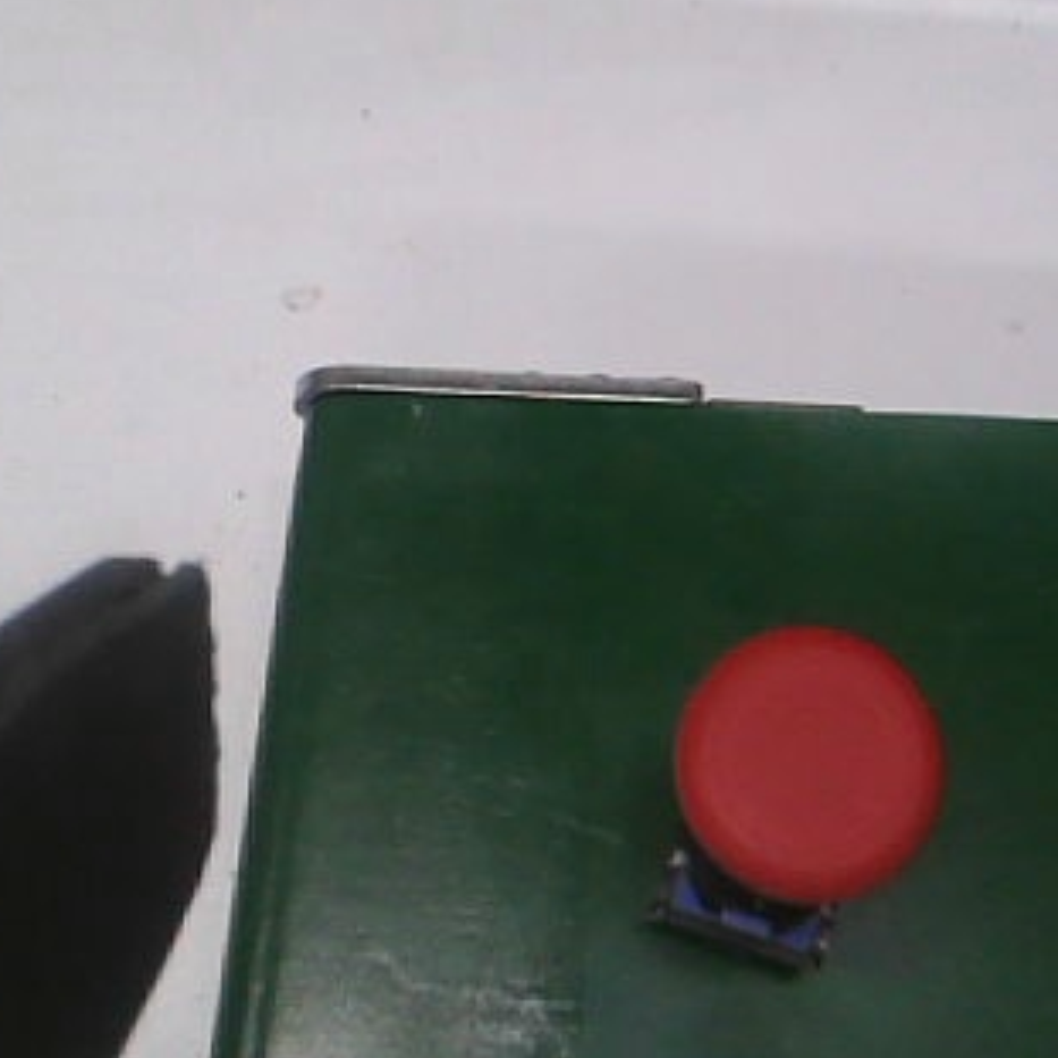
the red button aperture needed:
0.039 meters.
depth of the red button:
0.247 meters.
